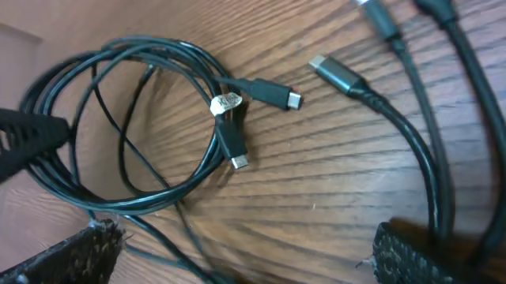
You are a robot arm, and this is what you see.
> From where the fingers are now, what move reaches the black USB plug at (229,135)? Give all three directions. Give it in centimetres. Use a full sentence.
The black USB plug at (229,135) is 1.2 centimetres to the left, 1.5 centimetres up and 5.8 centimetres forward.
